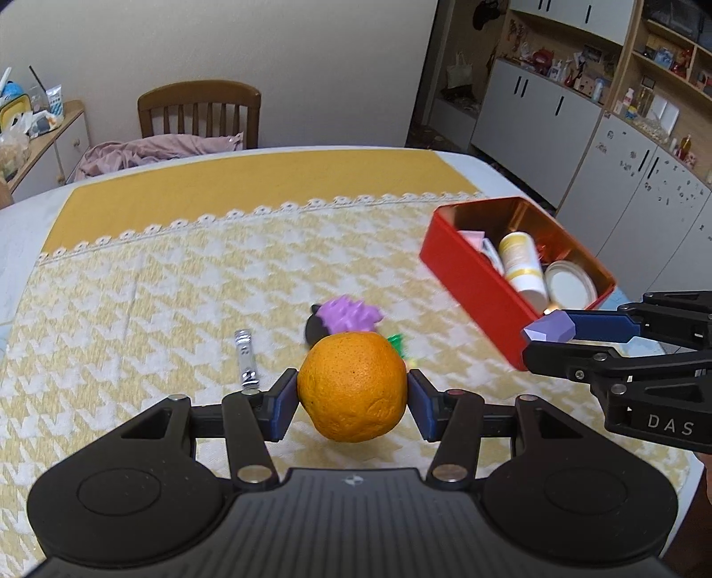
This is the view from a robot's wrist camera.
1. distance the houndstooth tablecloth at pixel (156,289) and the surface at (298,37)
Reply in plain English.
It comes to 106 centimeters.
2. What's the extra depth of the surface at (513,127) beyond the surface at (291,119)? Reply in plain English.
90 centimeters, approximately.
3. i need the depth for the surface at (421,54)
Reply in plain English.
The surface at (421,54) sits about 107 centimeters away.
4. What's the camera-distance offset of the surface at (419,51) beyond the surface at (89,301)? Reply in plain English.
Close to 79 centimeters.
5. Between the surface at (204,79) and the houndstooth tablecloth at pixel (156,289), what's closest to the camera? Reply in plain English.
Pretty sure it's the houndstooth tablecloth at pixel (156,289).
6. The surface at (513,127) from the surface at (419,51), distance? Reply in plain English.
That's roughly 134 centimeters.
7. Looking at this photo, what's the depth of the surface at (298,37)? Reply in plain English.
88 centimeters from the camera.
